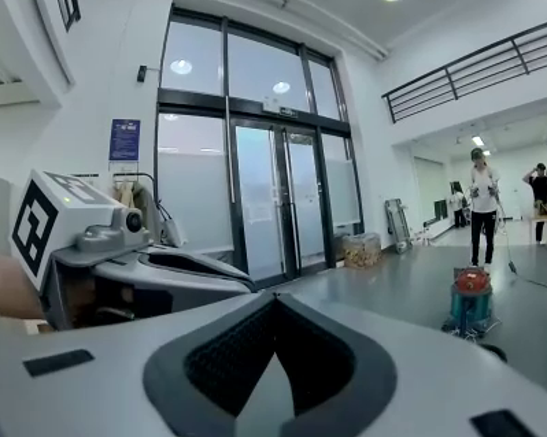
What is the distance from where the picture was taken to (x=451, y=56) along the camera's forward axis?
275.4cm

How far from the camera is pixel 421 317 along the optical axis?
1.59 m

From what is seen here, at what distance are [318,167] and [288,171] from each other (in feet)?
2.19

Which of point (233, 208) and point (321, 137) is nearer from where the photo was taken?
point (233, 208)

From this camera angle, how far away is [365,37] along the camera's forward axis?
11.471 ft

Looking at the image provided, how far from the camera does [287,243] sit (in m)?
3.19

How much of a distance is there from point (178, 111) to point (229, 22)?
2116 mm

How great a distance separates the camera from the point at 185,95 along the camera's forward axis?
2.34 metres

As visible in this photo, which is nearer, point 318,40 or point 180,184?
point 180,184

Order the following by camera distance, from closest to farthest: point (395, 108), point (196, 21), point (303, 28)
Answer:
point (196, 21) < point (303, 28) < point (395, 108)

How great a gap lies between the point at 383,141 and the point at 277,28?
3.28m

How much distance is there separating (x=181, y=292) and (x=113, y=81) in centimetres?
278.1

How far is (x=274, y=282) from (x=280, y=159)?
189.1cm

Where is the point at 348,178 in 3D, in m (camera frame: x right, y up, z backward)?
(1.518, 0.785, -3.971)

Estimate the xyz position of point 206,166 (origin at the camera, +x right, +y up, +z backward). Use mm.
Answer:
(-882, 671, -2587)

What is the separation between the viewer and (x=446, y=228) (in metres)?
6.21

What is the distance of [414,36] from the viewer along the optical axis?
10.693 ft

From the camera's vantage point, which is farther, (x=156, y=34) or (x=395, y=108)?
(x=395, y=108)

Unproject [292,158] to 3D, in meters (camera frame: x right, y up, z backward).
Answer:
(0.312, 0.982, -3.274)

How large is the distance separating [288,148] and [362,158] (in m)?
1.68

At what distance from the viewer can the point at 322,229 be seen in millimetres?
3580

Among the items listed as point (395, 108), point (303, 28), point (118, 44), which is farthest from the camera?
point (395, 108)

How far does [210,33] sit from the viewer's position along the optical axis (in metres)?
2.53
